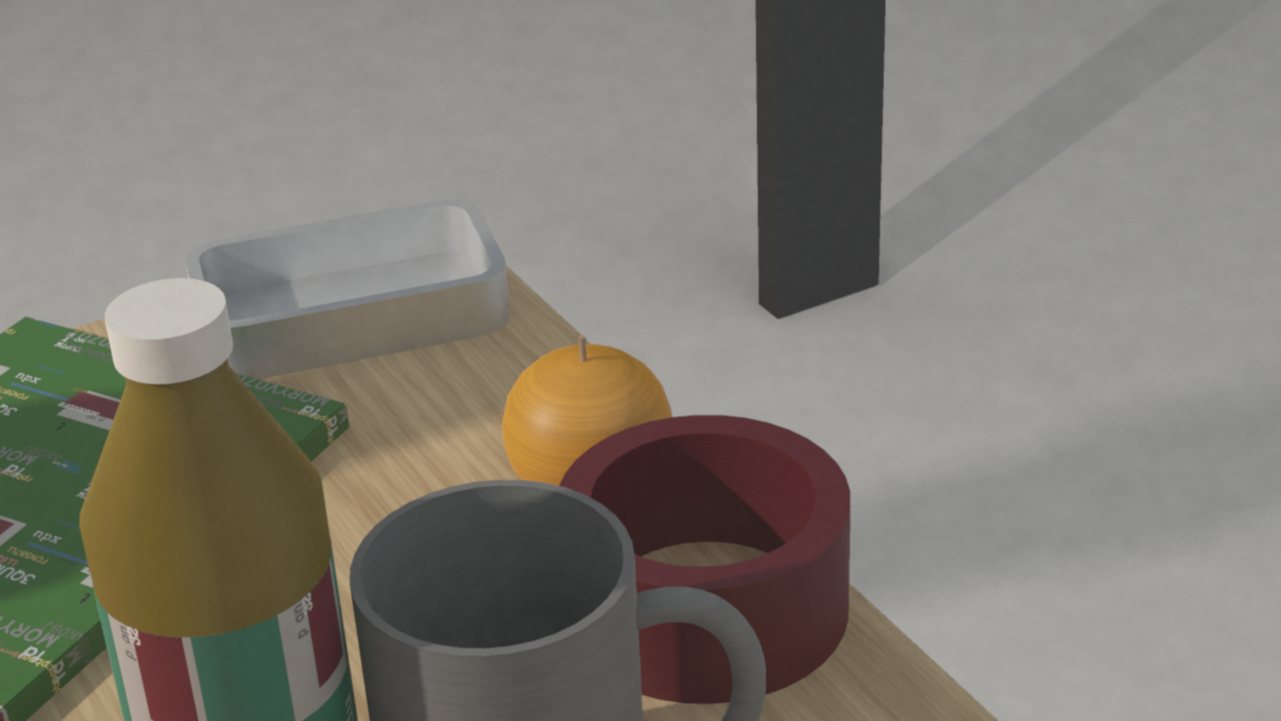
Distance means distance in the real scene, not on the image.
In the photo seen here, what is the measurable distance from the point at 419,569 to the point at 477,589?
0.023 metres

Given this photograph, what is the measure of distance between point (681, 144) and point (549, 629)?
2216 mm

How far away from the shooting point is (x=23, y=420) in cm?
82.3

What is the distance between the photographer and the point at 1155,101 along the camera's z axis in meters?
2.878

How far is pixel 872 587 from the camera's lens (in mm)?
1999

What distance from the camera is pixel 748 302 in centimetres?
246.2

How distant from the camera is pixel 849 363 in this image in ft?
7.673

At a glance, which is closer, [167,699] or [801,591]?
[167,699]

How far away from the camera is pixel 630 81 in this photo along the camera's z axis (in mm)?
3001

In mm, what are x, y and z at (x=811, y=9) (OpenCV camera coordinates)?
(184, -378, 2238)

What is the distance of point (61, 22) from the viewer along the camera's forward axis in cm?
327.5

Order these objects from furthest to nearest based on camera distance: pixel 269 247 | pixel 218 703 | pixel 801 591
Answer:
pixel 269 247
pixel 801 591
pixel 218 703

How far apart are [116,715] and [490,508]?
0.165 m

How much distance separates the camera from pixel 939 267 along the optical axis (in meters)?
2.513

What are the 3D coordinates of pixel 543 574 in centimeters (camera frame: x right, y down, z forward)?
(-3.0, 6.5, 63.1)

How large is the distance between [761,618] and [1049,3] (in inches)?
104.65

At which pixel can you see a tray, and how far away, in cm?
(356,272), 93.0 cm

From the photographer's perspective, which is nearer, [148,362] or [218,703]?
[148,362]
